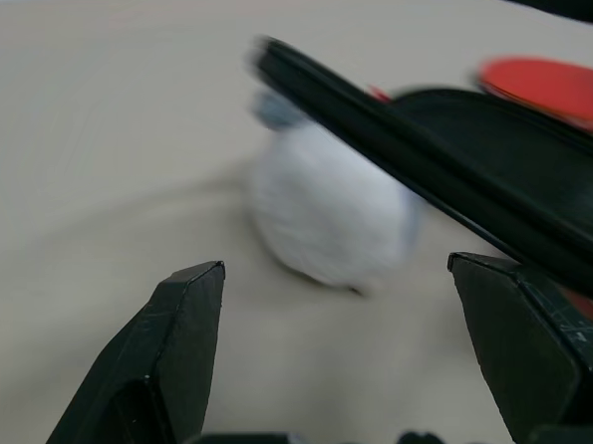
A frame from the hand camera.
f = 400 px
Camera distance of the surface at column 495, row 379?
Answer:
Approx. 8.1 cm
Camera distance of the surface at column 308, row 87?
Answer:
Approx. 9.6 cm
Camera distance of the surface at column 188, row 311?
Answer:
Approx. 7.5 cm
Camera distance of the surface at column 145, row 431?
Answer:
Approx. 6.2 cm
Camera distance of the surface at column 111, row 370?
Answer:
Approx. 6.1 cm
